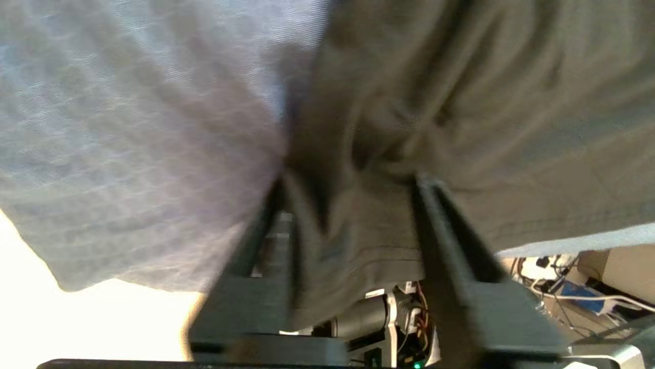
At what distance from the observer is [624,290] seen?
3.728ft

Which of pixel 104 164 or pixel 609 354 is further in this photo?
pixel 609 354

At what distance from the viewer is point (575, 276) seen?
1255mm

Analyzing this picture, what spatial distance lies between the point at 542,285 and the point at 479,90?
131.8 centimetres

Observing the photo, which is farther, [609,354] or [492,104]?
[609,354]

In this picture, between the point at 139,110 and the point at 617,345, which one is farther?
the point at 617,345

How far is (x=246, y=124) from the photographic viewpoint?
11.2cm

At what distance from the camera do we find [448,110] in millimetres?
119

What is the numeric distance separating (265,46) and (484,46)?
0.069 meters

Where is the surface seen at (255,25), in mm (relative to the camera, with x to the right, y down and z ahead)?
(-20, -46, 93)

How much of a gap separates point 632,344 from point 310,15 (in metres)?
0.536

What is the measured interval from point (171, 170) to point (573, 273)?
1.544 meters

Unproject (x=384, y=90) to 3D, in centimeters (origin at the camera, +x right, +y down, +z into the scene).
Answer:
(1.8, -3.1, 10.6)

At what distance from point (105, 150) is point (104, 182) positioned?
0.038 ft

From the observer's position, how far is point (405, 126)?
0.111 m

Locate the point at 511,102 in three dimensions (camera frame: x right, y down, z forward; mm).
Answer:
(71, -34, 128)

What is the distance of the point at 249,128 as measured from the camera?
11.3 cm

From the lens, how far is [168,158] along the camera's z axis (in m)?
0.111

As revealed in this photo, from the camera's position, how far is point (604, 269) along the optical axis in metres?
1.197

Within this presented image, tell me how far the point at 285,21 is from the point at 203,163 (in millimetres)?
54

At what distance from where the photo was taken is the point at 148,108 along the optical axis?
3.93 inches
